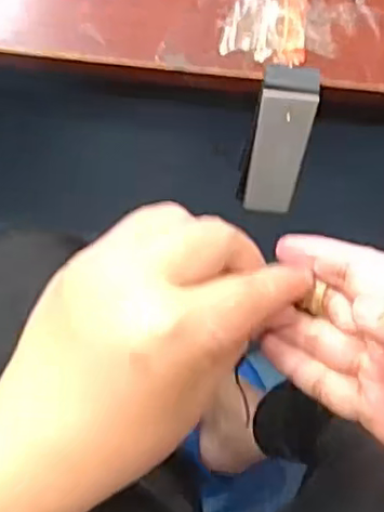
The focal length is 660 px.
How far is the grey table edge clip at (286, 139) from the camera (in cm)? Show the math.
Edges: (295, 67), (267, 213)
Real size ≈ 9.8 cm
Size in pixels = √((295 − 267)² + (213 − 67)²) = 149 px
Depth = focal length × real size / size in pixels = 660 × 9.8 / 149 = 43.4 cm
